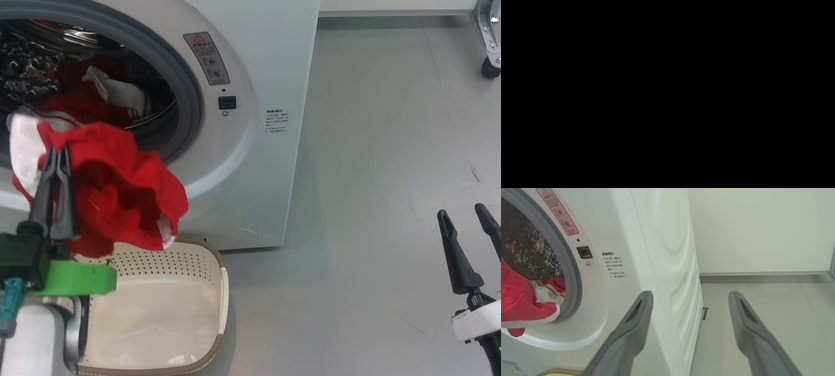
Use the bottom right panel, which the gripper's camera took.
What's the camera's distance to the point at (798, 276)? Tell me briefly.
1016 mm, roughly.

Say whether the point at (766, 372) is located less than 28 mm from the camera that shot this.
No.

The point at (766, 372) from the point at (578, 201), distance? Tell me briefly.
Best guess: 317 mm.

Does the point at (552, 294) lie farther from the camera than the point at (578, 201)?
Yes.

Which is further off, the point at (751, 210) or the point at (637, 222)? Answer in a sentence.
The point at (751, 210) is the farther one.

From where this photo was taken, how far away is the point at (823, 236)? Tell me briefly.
Around 809 mm.

